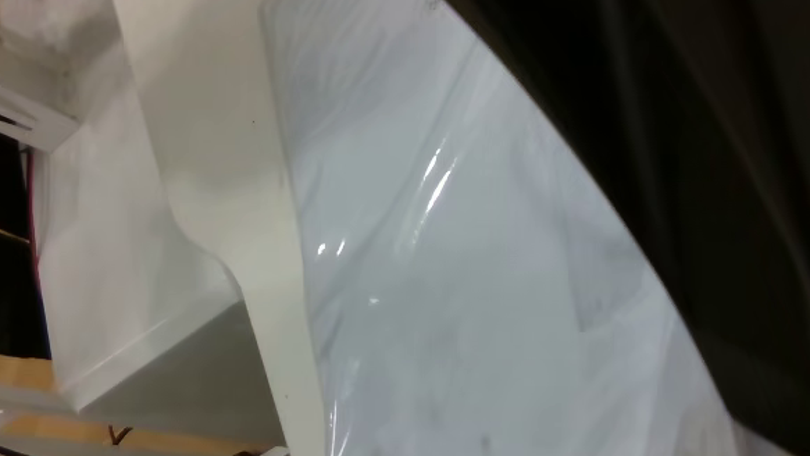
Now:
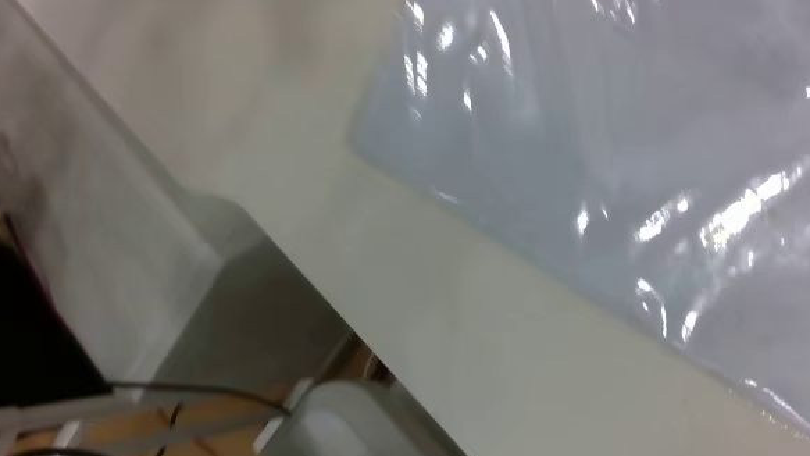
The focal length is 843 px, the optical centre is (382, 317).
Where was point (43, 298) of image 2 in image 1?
[30, 250]
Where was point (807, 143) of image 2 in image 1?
out of view
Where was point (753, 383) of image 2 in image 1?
out of view
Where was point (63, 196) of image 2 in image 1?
[95, 149]
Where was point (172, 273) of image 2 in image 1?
[172, 284]
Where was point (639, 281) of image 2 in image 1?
out of view
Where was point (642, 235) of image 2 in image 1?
out of view
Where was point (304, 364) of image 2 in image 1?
hidden
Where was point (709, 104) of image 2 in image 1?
out of view
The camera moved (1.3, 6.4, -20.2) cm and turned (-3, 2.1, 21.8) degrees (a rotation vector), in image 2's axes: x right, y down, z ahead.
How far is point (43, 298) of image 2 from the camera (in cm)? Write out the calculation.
Match in image 1: (30, 250)
Lens distortion: small
Without the rotation = (30, 250) rotated by (3, -2.1, -21.8) degrees = (-15, 349)
Disparity in x = -15 − 43 = -58 px
Pixels from centre = -15 − 382 = -397 px
Depth = (focal length × move right − pixels from centre × move ahead) ÷ disparity = (843 × 1.3 − (-397) × (-20.2)) ÷ (-58) = (1095.9 − 8019.4) ÷ (-58) = -6923.5 ÷ (-58) = 119.4 cm
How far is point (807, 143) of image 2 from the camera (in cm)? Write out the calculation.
Match in image 1: out of view, so can't triangulate
Estimated depth ≈ 35.7 cm
